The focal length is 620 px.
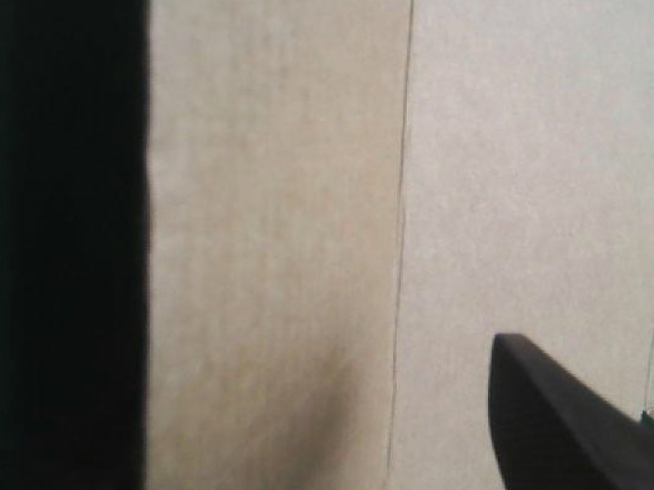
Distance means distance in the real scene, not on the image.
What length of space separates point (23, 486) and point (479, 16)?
0.149 meters

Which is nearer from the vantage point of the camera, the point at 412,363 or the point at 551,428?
the point at 551,428

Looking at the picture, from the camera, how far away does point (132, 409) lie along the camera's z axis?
92 millimetres

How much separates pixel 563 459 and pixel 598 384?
7.51 inches

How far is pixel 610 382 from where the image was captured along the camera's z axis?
10.34 inches

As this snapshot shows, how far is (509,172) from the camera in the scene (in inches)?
7.38

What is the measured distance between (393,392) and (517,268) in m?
0.062

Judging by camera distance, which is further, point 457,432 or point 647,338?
point 647,338

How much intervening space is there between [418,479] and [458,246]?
7.0cm

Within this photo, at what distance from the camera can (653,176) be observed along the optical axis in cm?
25.3

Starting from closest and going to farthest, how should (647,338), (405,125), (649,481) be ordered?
(649,481) < (405,125) < (647,338)

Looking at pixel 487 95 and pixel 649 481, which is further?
pixel 487 95

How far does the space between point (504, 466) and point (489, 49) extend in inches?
4.43

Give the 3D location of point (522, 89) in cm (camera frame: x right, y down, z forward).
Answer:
(5.9, -4.7, 18.4)

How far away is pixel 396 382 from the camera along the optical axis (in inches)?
6.74

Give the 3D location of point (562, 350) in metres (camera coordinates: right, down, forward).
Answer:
(0.088, 0.039, 0.230)

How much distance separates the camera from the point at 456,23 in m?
0.160

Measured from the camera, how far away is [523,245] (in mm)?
200

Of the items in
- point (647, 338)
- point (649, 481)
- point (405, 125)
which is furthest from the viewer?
point (647, 338)

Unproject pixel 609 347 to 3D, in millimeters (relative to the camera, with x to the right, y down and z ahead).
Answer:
(117, 42, 255)

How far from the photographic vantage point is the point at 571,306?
0.229 m

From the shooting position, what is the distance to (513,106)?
0.599ft

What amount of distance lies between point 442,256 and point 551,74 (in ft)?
0.234
